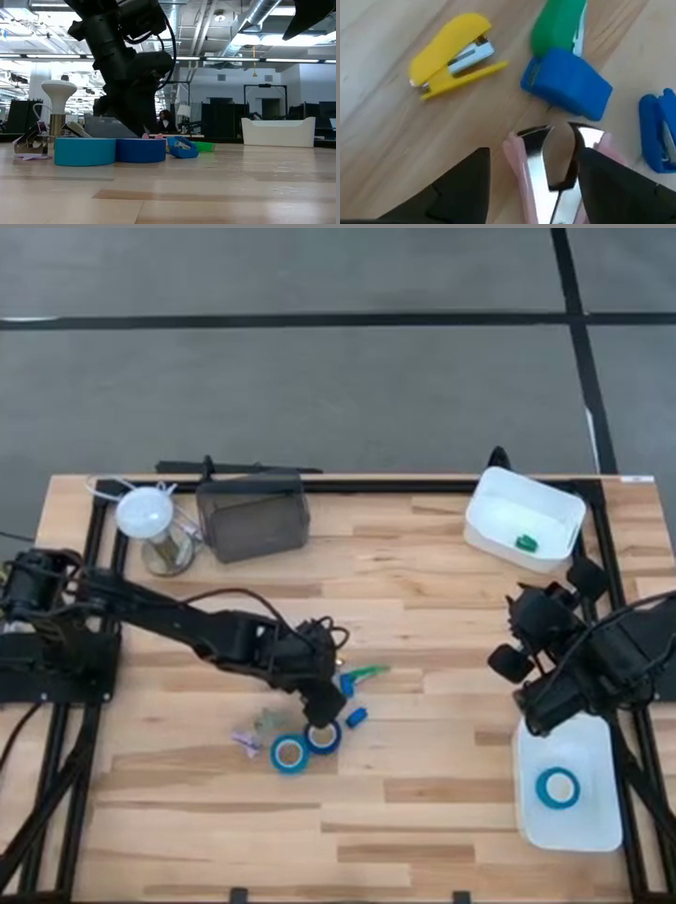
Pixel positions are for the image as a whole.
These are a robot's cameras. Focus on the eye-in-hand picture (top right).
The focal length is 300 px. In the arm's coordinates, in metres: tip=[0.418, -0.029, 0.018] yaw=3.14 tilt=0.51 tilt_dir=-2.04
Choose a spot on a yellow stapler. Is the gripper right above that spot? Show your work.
Yellow stapler: at (454, 53)
Going straight down, the gripper lands at: (526, 157)
Error right in the picture ≈ -0.029 m
Error up in the picture ≈ 0.041 m
Picture right, in the arm's axes = (cos(yaw), sin(yaw)) = (cos(3.14), sin(3.14)) = (-1.000, 0.002)
Picture up, in the arm's axes = (-sin(yaw), cos(yaw)) = (-0.002, -1.000)
Move = error right × picture right + error up × picture up = -0.029 × (-1.000, 0.002) + 0.041 × (-0.002, -1.000) = (0.029, -0.041) m
Target = tip + move = (0.418, -0.029) + (0.029, -0.041) = (0.447, -0.070) m
Length of the move = √(0.029² + (-0.041)²) = 0.050 m
Lined up (within 0.02 m)? 0.050 ≥ 0.02, so no
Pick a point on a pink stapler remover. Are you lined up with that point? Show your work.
Pink stapler remover: at (549, 190)
Going straight down, the gripper lands at: (526, 157)
Error right in the picture ≈ 0.012 m
Error up in the picture ≈ -0.014 m
Picture right, in the arm's axes = (cos(yaw), sin(yaw)) = (cos(3.14), sin(3.14)) = (-1.000, 0.002)
Picture up, in the arm's axes = (-sin(yaw), cos(yaw)) = (-0.002, -1.000)
Move = error right × picture right + error up × picture up = 0.012 × (-1.000, 0.002) + (-0.014) × (-0.002, -1.000) = (-0.012, 0.014) m
Target = tip + move = (0.418, -0.029) + (-0.012, 0.014) = (0.406, -0.015) m
Length of the move = √((-0.012)² + 0.014²) = 0.018 m
Lined up (within 0.02 m)? 0.018 < 0.02, so yes
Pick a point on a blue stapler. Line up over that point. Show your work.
Blue stapler: at (567, 85)
Going straight down, the gripper lands at: (526, 157)
Error right in the picture ≈ 0.015 m
Error up in the picture ≈ 0.029 m
Picture right, in the arm's axes = (cos(yaw), sin(yaw)) = (cos(3.14), sin(3.14)) = (-1.000, 0.002)
Picture up, in the arm's axes = (-sin(yaw), cos(yaw)) = (-0.002, -1.000)
Move = error right × picture right + error up × picture up = 0.015 × (-1.000, 0.002) + 0.029 × (-0.002, -1.000) = (-0.015, -0.029) m
Target = tip + move = (0.418, -0.029) + (-0.015, -0.029) = (0.403, -0.058) m
Length of the move = √((-0.015)² + (-0.029)²) = 0.033 m
Lined up already (within 0.02 m)? 0.033 ≥ 0.02, so no
